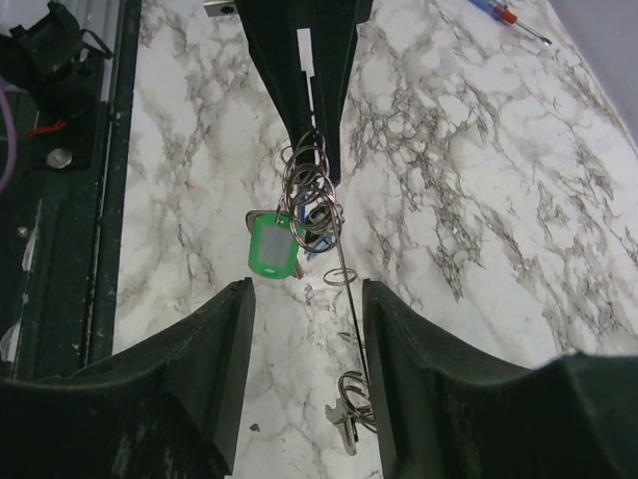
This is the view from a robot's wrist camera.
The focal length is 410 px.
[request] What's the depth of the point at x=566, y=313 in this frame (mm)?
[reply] 466 millimeters.
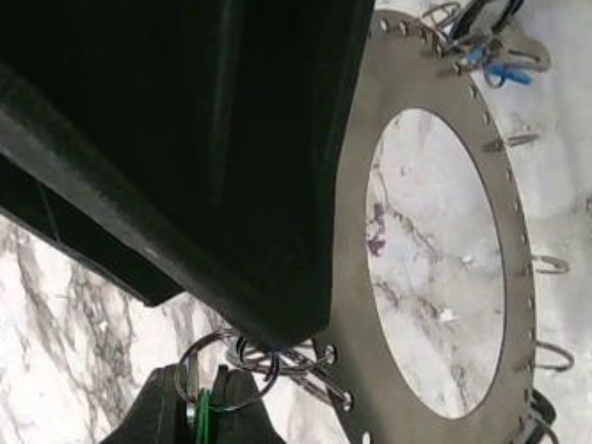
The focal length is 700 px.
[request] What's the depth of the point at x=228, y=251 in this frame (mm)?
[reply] 98 millimeters.
